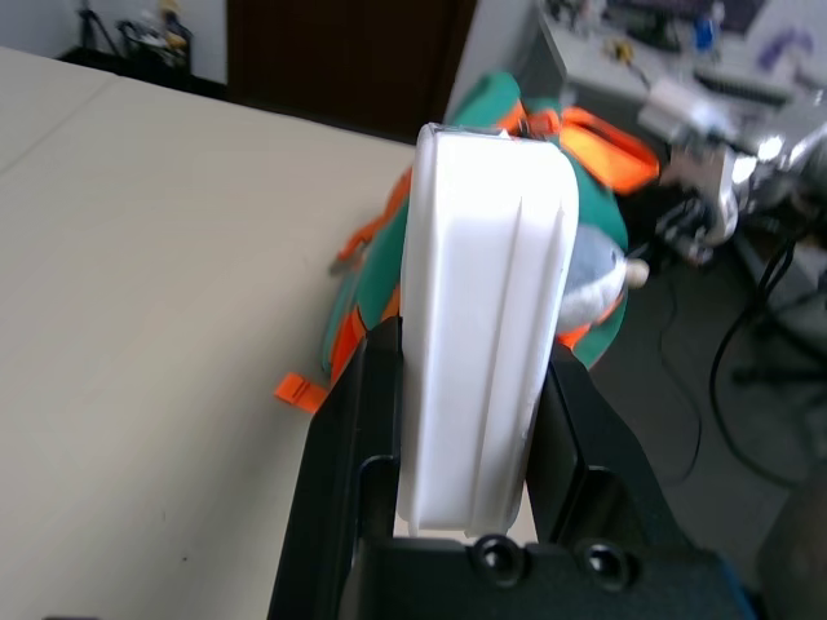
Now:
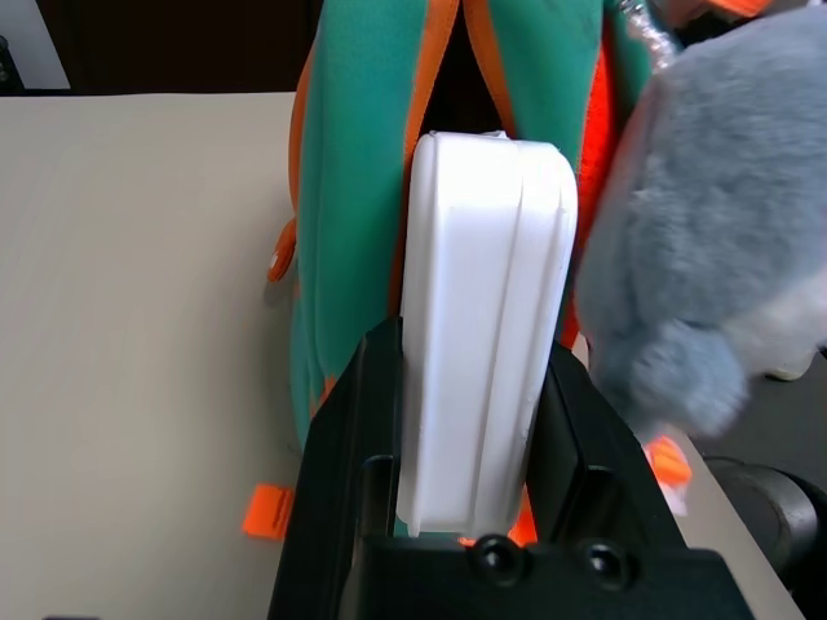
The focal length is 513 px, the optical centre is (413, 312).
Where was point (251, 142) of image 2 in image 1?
[354, 169]
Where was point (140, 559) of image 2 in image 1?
[210, 393]
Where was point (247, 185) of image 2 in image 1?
[341, 197]
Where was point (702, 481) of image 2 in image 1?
hidden
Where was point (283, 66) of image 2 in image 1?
[402, 108]
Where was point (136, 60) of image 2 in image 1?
[284, 73]
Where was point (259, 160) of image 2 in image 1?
[355, 183]
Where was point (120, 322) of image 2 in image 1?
[235, 259]
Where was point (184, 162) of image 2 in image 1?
[304, 169]
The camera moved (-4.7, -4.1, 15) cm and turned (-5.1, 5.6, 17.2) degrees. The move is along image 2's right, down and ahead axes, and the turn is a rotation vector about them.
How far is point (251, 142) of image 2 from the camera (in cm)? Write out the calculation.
Same point in image 1: (354, 169)
Lens distortion: small
Corrected for the turn = (354, 169) rotated by (5.1, -5.6, -17.2) degrees = (252, 149)
Parallax in y = 149 - 142 = 7 px, too small to triangulate
Depth ~ 51.3 cm
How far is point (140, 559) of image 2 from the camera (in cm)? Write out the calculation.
Same point in image 1: (210, 393)
Lens distortion: small
Corrected for the turn = (210, 393) rotated by (5.1, -5.6, -17.2) degrees = (182, 415)
Parallax in y = 415 - 559 = -144 px
Pixels from centre = 415 - 312 = 103 px
Depth = (focal length * move down - pixels from centre * move ahead) / parallax = (513 * (-4.1) - 103 * 15) / (-144) = (-2103.3 - 1545) / (-144) = -3648.3 / (-144) = 25.3 cm
